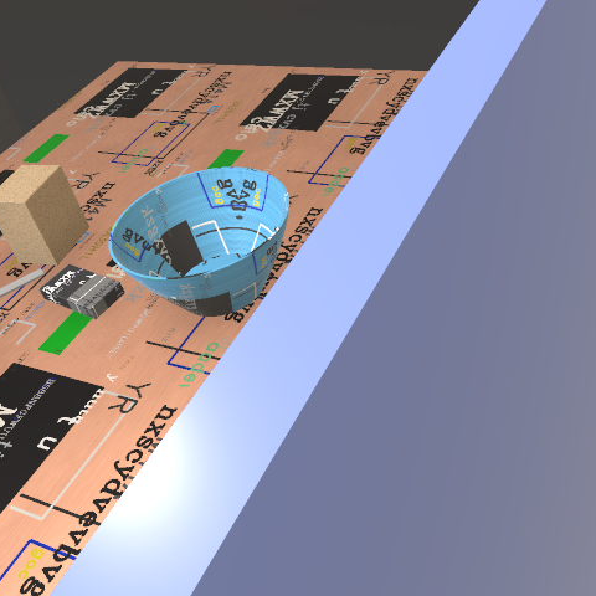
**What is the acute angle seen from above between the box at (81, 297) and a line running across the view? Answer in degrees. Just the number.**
35

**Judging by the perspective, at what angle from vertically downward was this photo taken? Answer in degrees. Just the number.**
50

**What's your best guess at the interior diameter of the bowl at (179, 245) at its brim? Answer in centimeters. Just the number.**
14.7

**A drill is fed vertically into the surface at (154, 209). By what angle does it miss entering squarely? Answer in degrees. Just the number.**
68

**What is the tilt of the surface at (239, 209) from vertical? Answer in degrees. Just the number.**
28

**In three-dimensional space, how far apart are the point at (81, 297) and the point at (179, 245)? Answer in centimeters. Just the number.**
9.8

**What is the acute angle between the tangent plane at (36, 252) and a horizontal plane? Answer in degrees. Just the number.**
90

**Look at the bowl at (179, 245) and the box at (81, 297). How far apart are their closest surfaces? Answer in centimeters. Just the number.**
4.1

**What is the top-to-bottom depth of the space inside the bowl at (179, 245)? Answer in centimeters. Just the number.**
6.9

